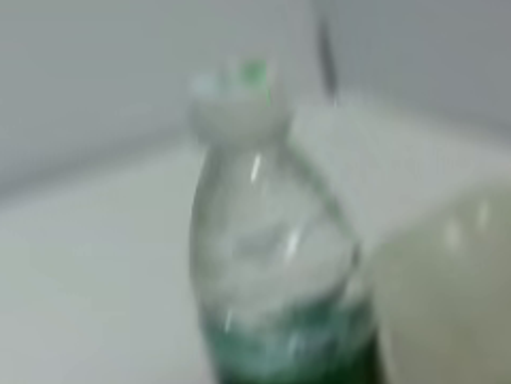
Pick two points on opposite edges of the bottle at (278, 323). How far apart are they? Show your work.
Actual span ≈ 5.9 cm
Endpoints: (202, 340), (373, 303)
Span in the image = √((373 − 202)² + (340 − 303)²) = 175 px
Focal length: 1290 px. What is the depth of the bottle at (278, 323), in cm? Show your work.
Distance = focal length × actual span ÷ span in the image = 1290 × 5.9 ÷ 175 = 43.5 cm
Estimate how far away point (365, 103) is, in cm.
96.0
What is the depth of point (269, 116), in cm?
41.3
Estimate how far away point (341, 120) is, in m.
0.93
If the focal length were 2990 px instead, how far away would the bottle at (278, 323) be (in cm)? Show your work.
Distance = focal length × actual span ÷ span in the image = 2990 × 5.9 ÷ 175 = 100.8 cm
